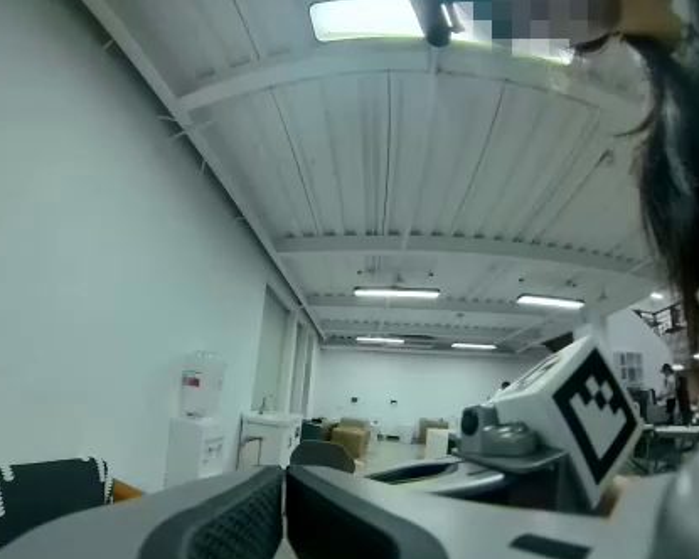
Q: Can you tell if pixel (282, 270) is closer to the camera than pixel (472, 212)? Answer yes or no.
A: No
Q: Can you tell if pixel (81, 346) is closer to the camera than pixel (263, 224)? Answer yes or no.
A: Yes
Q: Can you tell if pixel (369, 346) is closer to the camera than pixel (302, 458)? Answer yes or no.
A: No
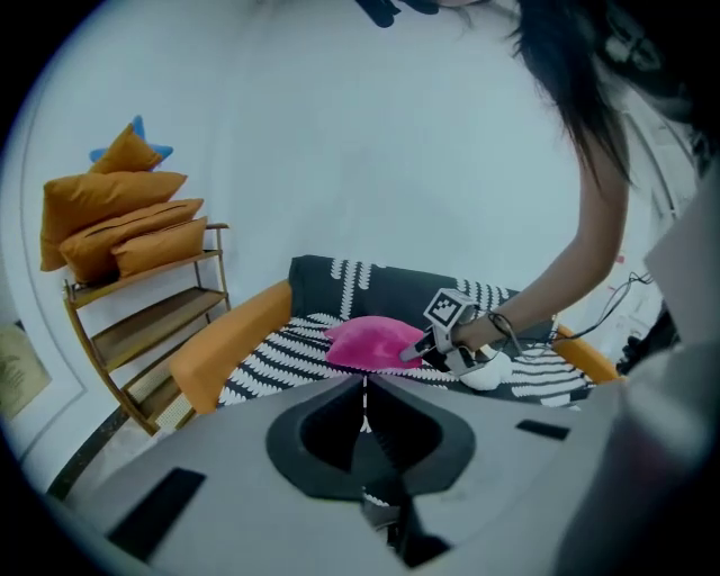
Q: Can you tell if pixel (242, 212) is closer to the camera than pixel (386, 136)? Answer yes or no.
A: No
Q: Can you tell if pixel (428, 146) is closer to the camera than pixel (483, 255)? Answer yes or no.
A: Yes
